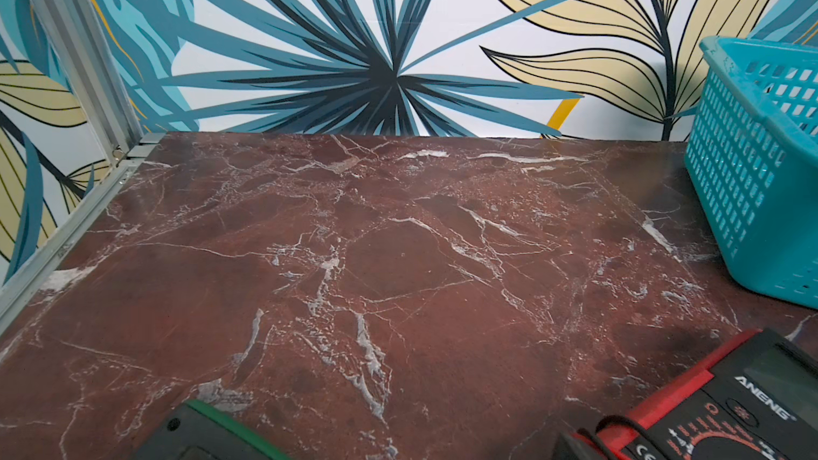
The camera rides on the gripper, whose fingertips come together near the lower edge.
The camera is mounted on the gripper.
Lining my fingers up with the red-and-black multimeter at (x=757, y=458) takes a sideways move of 15.9 centimetres right.
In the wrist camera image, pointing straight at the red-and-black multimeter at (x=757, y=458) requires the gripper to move down.
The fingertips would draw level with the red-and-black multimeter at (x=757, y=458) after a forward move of 3.5 centimetres.
